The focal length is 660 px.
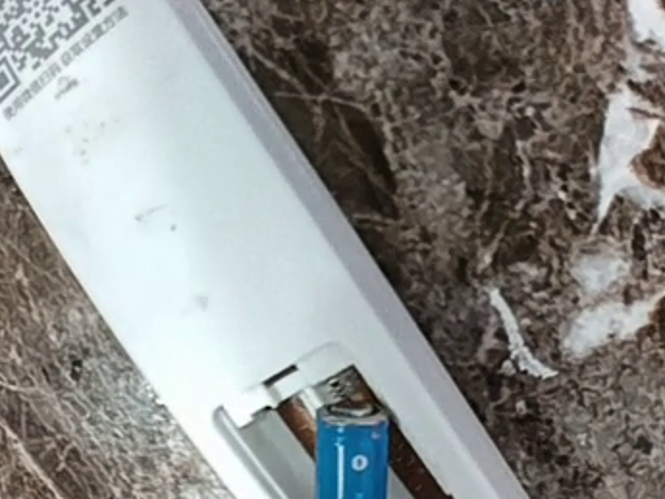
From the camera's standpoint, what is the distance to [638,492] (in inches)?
4.20

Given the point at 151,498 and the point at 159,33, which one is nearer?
the point at 159,33

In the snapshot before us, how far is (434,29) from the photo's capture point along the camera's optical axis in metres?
0.10

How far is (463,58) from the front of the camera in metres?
0.10

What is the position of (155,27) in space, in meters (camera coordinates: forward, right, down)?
(0.082, -0.024, -0.029)

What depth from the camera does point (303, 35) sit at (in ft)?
0.33

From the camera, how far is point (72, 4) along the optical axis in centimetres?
8.3

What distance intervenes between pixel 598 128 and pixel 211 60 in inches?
2.30

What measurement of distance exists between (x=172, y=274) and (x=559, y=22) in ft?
0.22

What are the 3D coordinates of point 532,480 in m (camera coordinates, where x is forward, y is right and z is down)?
(0.110, 0.036, 0.041)

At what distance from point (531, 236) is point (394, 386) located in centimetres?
3.3

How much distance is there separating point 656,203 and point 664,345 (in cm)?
2.4

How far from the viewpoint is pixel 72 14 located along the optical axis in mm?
83

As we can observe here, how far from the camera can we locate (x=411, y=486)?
4.06 inches

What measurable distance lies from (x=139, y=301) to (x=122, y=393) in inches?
1.49

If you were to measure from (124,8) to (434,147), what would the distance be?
0.165 ft

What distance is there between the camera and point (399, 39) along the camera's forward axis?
97 mm

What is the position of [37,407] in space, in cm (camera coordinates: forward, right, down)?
(12.5, -6.1, 3.3)

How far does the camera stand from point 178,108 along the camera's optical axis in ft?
0.28

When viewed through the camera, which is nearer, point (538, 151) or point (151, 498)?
point (538, 151)
